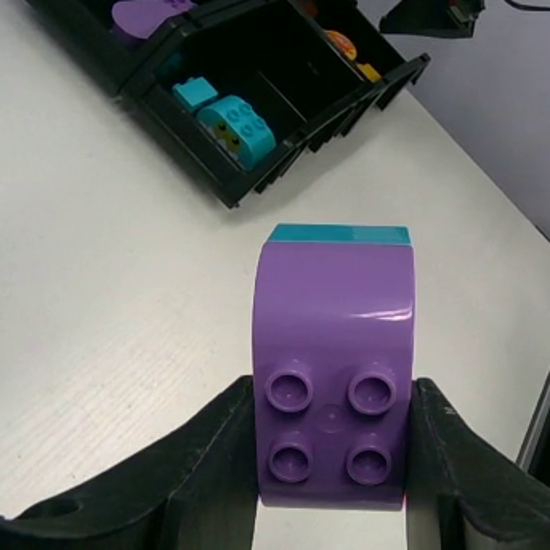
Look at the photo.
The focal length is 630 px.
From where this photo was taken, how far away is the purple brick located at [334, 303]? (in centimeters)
roughly 12.1 cm

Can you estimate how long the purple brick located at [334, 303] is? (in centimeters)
roughly 5.6 cm

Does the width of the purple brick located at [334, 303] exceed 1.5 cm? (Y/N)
Y

